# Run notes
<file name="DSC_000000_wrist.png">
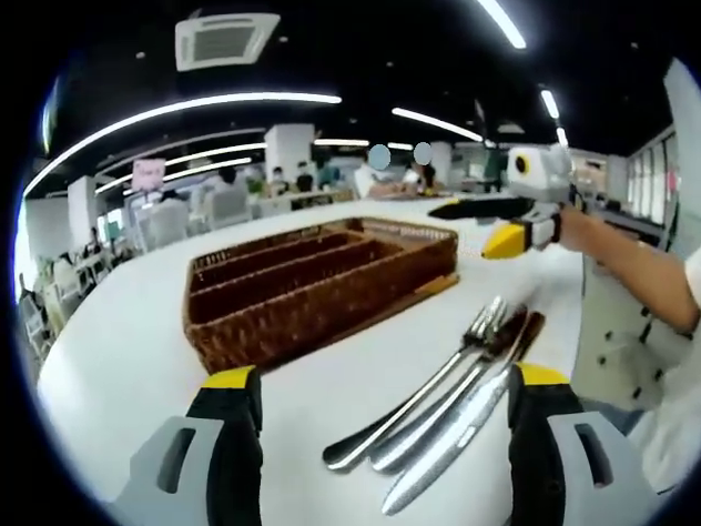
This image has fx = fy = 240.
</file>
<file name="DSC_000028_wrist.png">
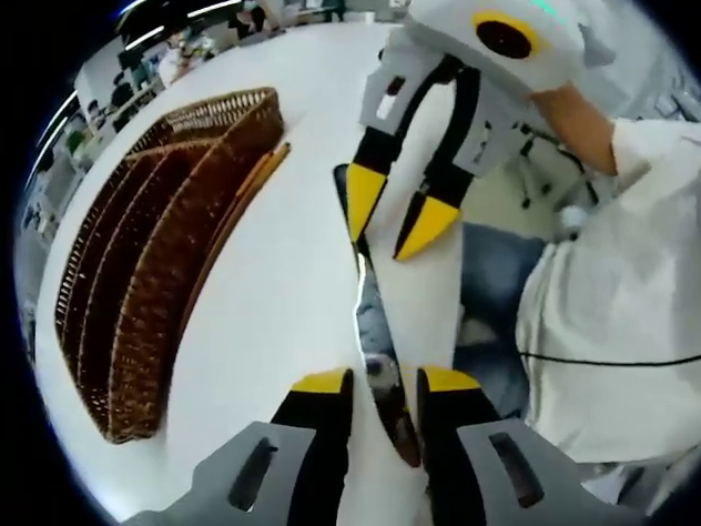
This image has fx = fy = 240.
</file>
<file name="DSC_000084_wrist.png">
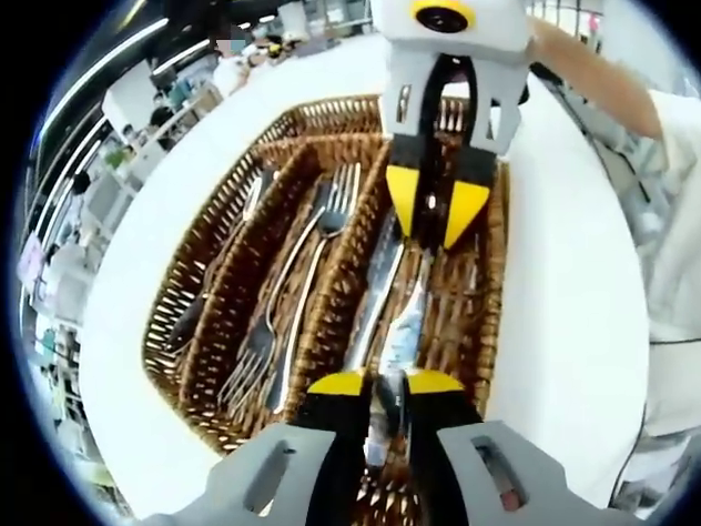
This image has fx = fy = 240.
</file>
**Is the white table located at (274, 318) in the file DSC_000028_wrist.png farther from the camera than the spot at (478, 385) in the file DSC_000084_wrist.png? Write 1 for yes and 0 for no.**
1

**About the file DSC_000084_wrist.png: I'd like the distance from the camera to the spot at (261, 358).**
15 cm

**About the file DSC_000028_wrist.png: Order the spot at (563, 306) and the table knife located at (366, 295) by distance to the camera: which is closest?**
The table knife located at (366, 295)

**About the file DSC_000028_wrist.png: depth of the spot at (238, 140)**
17 cm

